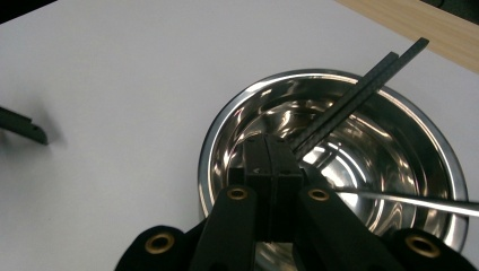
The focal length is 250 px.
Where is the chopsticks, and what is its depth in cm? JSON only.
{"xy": [345, 106], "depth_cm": 15.3}
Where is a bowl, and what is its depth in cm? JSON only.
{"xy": [226, 130], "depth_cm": 15.3}
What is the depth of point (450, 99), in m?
0.205
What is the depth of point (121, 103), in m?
0.233
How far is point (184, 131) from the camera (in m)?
0.211
